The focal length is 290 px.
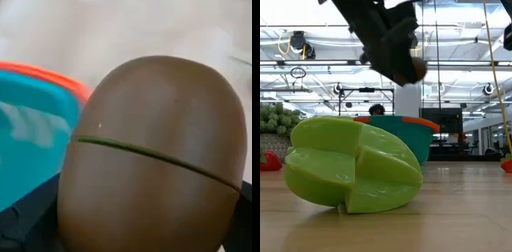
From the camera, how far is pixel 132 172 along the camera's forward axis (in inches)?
2.80

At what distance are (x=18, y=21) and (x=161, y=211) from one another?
0.365m

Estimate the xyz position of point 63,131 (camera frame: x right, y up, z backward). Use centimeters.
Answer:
(-5.8, -0.5, -26.7)

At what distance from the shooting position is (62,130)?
26.5cm

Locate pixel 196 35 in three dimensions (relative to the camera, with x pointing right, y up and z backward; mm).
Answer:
(74, 95, -311)

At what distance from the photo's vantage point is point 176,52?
30.7 cm

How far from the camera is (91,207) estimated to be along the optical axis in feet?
0.237

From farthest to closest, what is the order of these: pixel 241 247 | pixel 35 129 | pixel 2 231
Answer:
pixel 35 129 → pixel 241 247 → pixel 2 231

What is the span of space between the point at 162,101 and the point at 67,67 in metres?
0.267

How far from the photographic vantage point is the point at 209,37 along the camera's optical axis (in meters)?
0.307

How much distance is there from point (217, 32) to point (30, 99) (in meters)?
0.203

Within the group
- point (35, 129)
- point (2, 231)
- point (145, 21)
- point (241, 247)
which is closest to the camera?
point (2, 231)

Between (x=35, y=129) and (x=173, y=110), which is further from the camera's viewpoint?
(x=35, y=129)

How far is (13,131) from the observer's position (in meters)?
0.292

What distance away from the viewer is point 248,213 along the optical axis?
79 millimetres

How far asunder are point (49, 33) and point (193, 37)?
170mm

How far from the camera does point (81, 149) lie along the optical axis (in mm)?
78

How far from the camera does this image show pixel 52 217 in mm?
75

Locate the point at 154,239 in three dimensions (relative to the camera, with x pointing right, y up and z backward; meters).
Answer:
(0.007, -0.028, -0.070)

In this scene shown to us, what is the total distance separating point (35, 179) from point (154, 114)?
0.230 meters

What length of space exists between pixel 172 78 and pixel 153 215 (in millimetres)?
36

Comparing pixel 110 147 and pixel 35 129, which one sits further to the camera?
pixel 35 129

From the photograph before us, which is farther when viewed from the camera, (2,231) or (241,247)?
(241,247)
